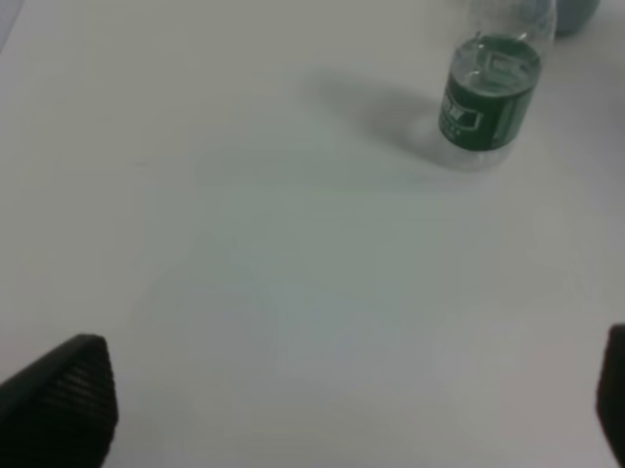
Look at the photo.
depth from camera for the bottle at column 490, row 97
36.1 cm

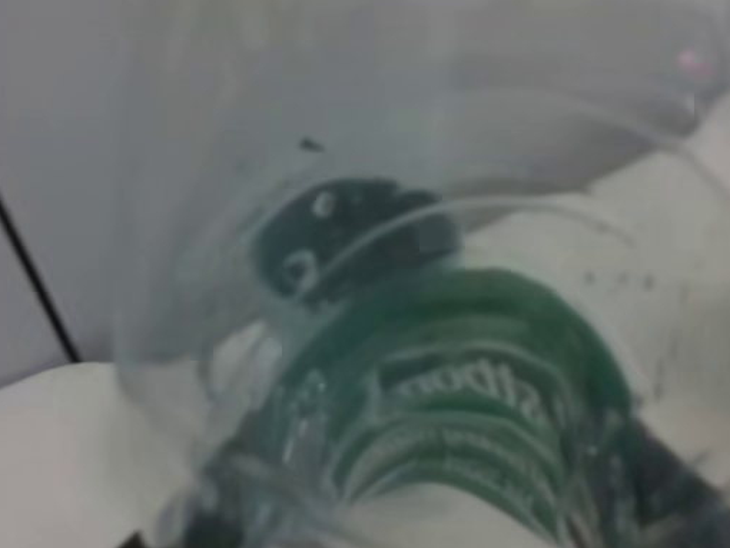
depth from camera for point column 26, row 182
29.7 cm

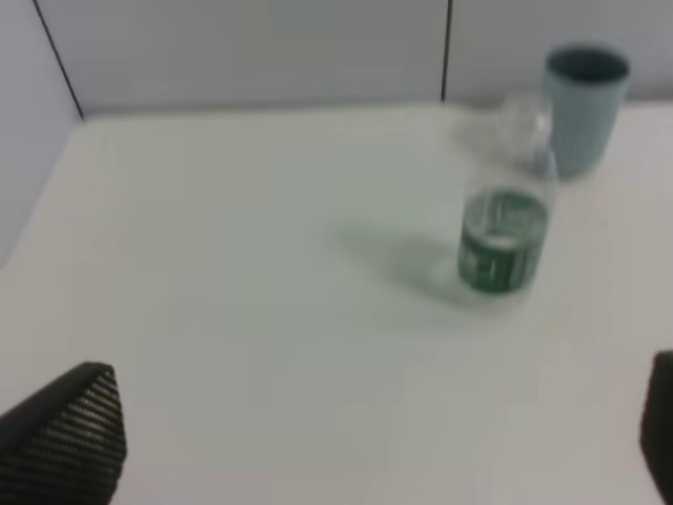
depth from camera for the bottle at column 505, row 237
40.5 cm

